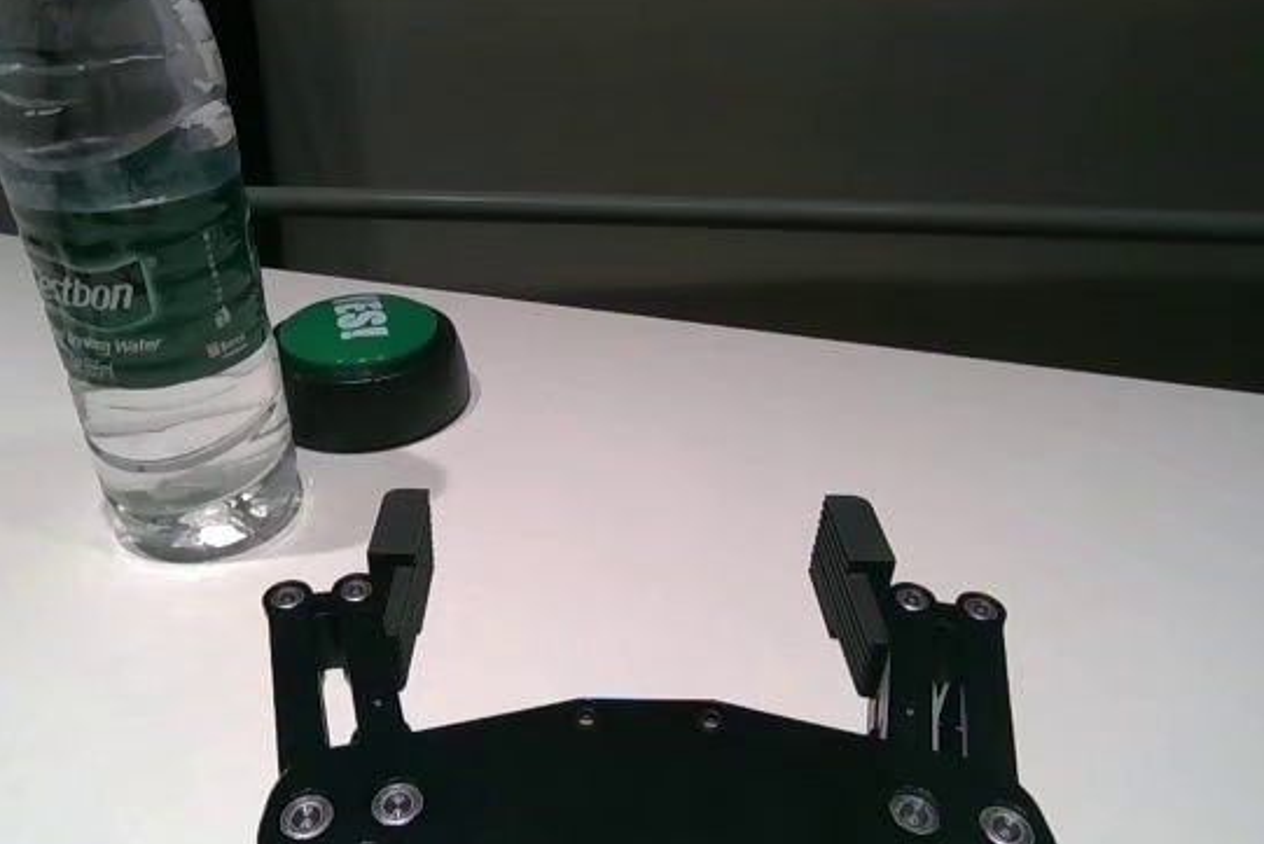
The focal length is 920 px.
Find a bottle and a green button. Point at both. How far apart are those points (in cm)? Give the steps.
Bottle: pixel (99, 78), depth ≈ 21.5 cm
Green button: pixel (358, 330), depth ≈ 35.5 cm
Gap in the image plane ≈ 5.7 cm
Depth gap = 35.5 − 21.5 = 14.0 cm
Straight-line distance = √(gap in the image plane² + depth gap²) = √(5.7² + 14.0²) = 15.1 cm
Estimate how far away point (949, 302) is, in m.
0.913
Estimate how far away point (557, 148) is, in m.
0.879
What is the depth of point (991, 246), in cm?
87.6
